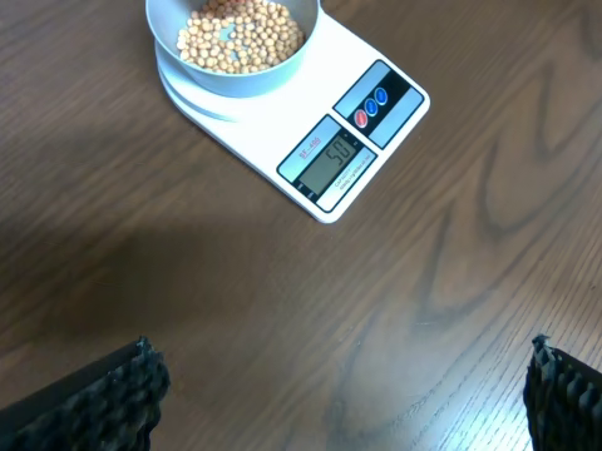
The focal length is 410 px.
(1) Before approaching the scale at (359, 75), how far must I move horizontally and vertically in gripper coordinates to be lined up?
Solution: You'd move 0.01 meters right and 0.03 meters up.
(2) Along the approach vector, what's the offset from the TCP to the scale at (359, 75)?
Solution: Still 0.31 meters.
